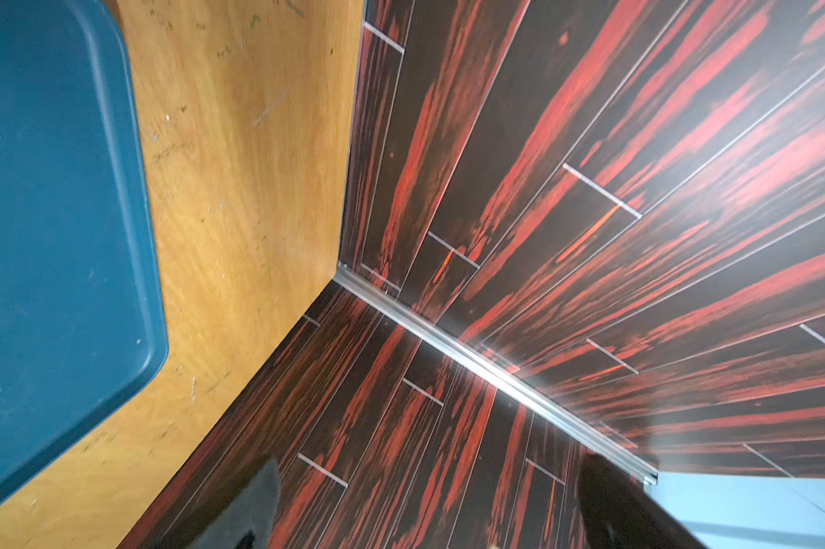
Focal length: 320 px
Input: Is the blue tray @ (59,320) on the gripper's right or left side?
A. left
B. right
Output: A. left
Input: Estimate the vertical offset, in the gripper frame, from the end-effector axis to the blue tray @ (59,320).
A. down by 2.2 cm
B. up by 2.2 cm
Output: A. down by 2.2 cm
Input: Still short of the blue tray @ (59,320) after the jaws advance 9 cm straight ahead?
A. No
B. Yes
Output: B. Yes
